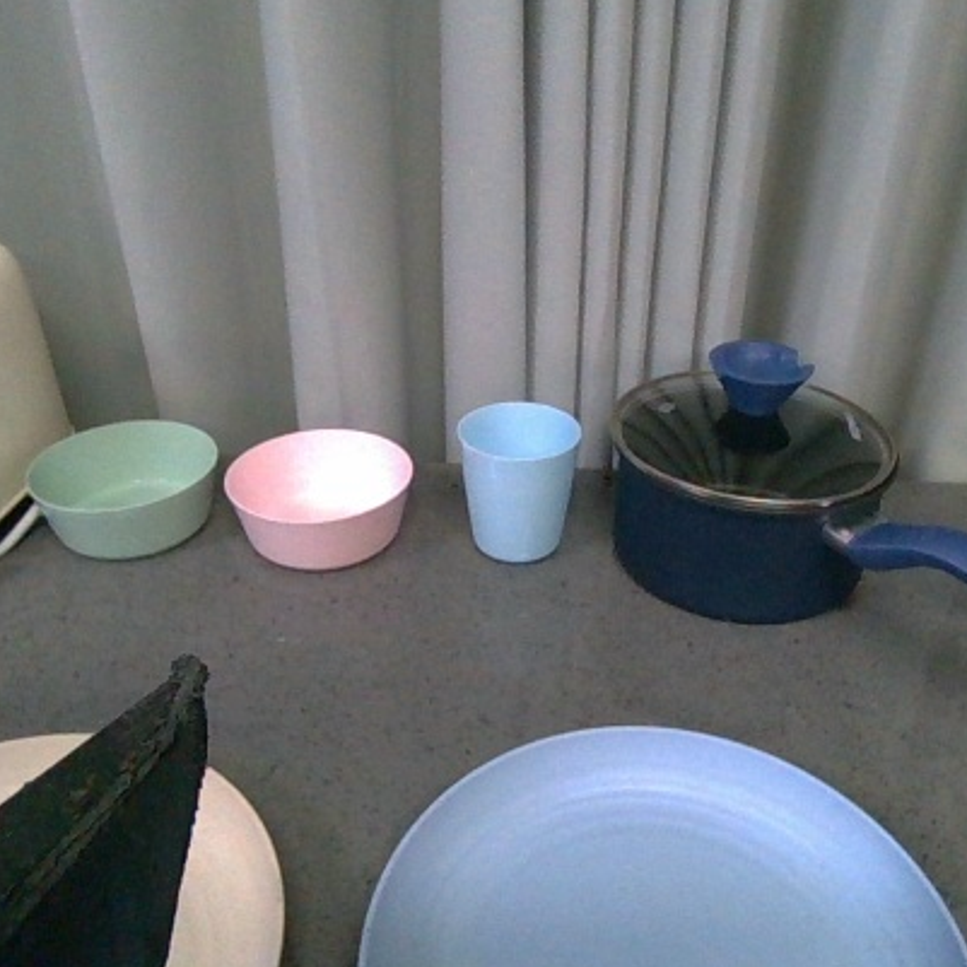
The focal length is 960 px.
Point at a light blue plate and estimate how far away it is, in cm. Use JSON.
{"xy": [620, 888], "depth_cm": 39.3}
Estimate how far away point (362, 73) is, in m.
0.57
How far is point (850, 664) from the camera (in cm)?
52.6
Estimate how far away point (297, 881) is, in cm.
40.0
